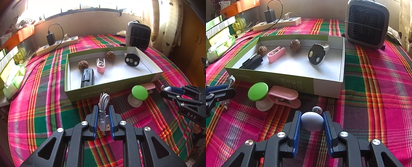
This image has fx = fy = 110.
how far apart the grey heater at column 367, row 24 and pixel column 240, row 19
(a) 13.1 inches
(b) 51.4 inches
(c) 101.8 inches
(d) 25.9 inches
(d) 25.9 inches
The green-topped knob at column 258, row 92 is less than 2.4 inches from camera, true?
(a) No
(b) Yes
(a) No
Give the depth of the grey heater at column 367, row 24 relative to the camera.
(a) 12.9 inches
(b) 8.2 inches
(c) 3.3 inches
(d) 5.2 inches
(b) 8.2 inches
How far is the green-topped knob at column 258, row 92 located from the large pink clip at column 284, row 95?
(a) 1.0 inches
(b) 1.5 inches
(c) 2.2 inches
(b) 1.5 inches
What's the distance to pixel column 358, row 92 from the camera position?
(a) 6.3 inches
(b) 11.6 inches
(a) 6.3 inches
